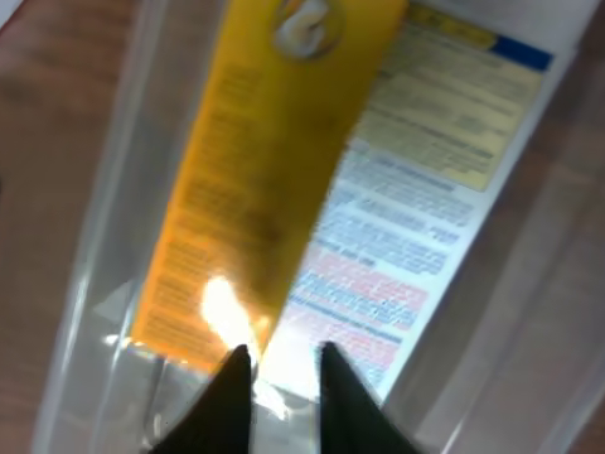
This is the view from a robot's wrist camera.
pixel (567, 95) depth estimate: 18.1 cm
additional distance pixel (201, 48) beyond pixel (246, 305): 6.8 cm
depth at pixel (342, 198): 16.2 cm
more remote of pixel (301, 204) and pixel (277, 420): Pixel (277, 420)
the yellow box at (262, 164) observed depth: 10.5 cm
